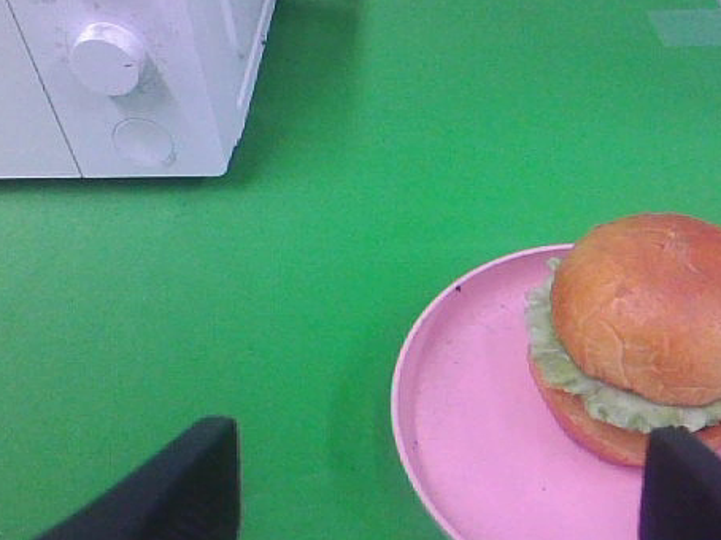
How far into the scene is the round pink plate located at [480, 445], counting from the camera? A rough figure will do.
=> Approximately 39cm
How far into the scene is the burger located at [663, 329], counting from the camera? A rough figure will do.
=> Approximately 33cm
Test item: indicate whether the burger located at [663, 329] is located left or right of the gripper.
=> Right
to reach the round pink plate located at [480, 445] do the jaws go right? Reply YES or NO.
=> YES
